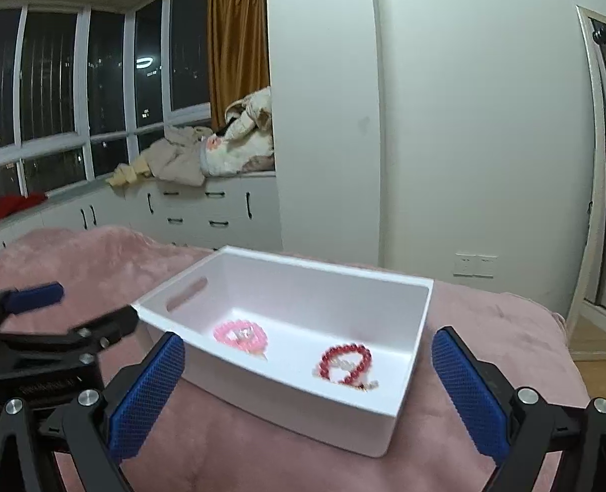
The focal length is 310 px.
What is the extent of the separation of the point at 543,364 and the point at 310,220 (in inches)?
36.81

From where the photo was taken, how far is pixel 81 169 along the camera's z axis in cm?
210.6

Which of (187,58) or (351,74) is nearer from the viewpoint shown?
(351,74)

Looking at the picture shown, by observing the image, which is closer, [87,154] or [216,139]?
[216,139]

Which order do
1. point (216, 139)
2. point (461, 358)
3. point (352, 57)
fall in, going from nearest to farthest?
1. point (461, 358)
2. point (352, 57)
3. point (216, 139)

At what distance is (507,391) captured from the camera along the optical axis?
0.07 meters

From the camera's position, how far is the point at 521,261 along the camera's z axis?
0.98 m

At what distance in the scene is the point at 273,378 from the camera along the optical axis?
203mm

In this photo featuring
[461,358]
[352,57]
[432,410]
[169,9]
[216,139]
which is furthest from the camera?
[169,9]

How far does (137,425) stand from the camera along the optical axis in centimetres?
6.9

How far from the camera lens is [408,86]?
36.33 inches

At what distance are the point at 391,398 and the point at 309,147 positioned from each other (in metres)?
0.95

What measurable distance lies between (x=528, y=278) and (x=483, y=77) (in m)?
0.80

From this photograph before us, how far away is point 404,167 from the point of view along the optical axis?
1038 millimetres

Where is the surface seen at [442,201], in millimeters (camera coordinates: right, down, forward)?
(508, -162, 1034)

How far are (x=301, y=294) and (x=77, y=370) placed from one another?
0.30m

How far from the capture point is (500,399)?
0.07 meters

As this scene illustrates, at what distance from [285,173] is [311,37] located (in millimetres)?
505

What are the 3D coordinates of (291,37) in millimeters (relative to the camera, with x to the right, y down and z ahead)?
(-45, -720, 881)

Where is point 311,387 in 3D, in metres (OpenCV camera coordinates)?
(0.006, 0.096, 0.193)

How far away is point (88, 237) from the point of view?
2.205 ft

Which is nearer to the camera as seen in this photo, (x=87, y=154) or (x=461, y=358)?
(x=461, y=358)

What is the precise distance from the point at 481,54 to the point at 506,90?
0.16m
